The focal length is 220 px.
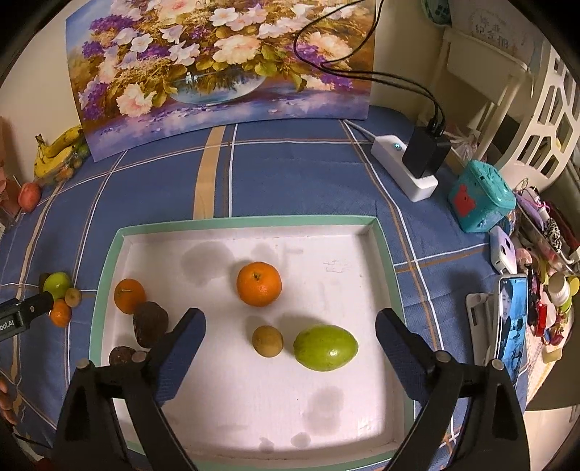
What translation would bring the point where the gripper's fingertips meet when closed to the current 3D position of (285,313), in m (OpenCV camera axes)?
(-0.005, 0.022, 0.065)

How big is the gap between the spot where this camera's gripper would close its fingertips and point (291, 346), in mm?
69

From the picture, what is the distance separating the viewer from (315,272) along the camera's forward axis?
0.214 metres

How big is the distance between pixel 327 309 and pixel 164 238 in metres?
0.189

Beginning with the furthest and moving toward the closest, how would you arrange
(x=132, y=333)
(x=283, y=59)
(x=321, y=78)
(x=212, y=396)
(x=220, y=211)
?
(x=321, y=78) → (x=283, y=59) → (x=220, y=211) → (x=132, y=333) → (x=212, y=396)

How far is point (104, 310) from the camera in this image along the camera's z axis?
6.59 inches

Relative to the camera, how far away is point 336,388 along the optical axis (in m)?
0.160

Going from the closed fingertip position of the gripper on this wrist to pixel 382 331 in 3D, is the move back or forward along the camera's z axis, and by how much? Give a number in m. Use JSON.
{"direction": "back", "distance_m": 0.032}

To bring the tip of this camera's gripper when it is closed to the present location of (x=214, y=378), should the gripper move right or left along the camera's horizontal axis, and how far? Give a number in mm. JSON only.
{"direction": "left", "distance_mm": 66}

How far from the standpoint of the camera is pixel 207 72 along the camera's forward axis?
10.43 inches

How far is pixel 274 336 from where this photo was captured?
16.3cm

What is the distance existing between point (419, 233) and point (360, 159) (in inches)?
5.59

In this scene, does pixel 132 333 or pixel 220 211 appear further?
pixel 220 211

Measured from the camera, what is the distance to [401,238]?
0.767 ft

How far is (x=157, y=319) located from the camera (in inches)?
6.31

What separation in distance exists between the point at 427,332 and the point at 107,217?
0.432m

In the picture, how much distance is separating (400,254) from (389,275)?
4.9 centimetres

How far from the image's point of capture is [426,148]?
0.214 metres

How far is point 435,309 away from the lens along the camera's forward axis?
7.70 inches

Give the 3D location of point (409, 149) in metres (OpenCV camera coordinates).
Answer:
(0.159, -0.131, 0.241)

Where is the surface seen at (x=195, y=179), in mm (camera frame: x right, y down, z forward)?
(-124, -93, 269)

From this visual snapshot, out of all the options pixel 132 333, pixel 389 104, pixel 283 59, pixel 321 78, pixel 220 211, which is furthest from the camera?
pixel 389 104

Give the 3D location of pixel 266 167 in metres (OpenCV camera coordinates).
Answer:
(-0.029, -0.108, 0.282)

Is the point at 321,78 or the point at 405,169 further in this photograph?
the point at 321,78

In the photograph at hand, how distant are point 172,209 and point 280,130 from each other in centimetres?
21.8

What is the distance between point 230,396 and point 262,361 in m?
0.045

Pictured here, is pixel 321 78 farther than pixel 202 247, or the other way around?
pixel 321 78
